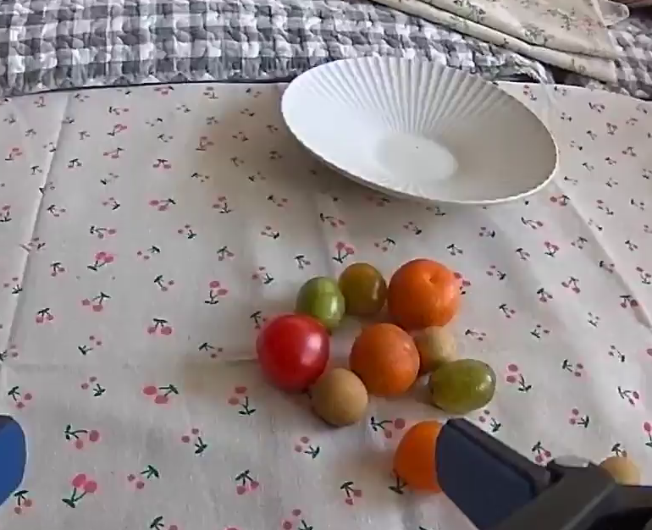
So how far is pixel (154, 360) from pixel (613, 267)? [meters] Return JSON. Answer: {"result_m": 0.318}
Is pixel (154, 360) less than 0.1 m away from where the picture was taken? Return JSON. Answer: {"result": false}
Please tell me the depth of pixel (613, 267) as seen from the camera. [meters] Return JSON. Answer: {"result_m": 0.422}
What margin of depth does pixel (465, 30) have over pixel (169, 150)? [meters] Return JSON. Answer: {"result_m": 0.142}
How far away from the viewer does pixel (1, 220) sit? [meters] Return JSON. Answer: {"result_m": 0.388}
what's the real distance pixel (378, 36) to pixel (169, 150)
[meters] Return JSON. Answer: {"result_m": 0.246}
